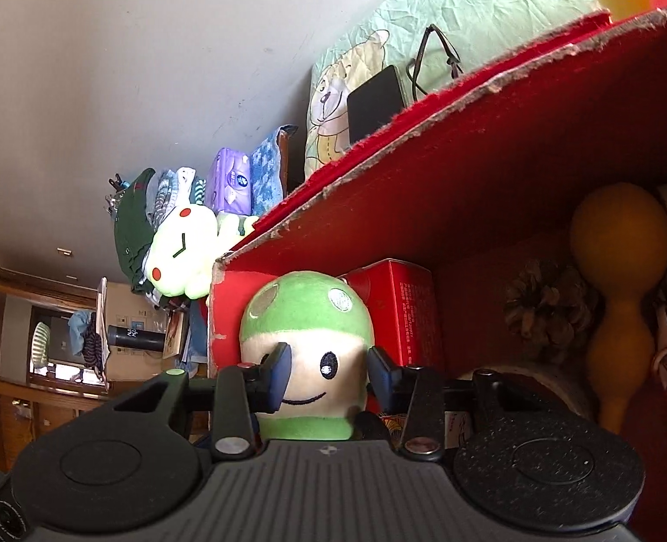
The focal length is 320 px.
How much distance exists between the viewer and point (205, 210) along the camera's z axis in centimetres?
43.8

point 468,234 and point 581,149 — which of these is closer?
point 581,149

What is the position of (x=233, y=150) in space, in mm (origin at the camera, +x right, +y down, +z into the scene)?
(-186, -225, 556)

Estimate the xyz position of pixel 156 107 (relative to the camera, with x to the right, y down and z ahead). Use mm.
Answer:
(-362, -336, 530)

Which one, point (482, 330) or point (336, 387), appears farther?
point (482, 330)

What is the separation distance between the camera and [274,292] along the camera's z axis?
0.557 ft

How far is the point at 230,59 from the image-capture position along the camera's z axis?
1.475 ft

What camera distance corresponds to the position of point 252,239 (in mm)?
178

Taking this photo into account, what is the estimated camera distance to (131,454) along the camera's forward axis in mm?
46

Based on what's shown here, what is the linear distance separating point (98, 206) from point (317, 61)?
893 mm

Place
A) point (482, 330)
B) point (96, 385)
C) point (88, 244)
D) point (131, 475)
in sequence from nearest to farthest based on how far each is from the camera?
point (131, 475), point (482, 330), point (88, 244), point (96, 385)

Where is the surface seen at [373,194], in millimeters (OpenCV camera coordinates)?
(16, -31, 130)

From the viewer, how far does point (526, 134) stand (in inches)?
3.51

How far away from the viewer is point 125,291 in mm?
1011

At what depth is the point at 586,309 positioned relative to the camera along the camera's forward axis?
11.7 centimetres

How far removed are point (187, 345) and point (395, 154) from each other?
0.680 m

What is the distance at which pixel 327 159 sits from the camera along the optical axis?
1.188 ft

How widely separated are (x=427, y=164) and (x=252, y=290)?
0.145 meters

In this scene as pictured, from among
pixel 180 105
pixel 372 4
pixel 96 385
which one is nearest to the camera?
pixel 372 4

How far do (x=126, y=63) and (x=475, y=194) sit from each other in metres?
0.619

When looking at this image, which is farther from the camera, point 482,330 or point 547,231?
point 482,330

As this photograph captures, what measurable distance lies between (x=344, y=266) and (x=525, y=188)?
4.87 inches

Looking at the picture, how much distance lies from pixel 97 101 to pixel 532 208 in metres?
0.749
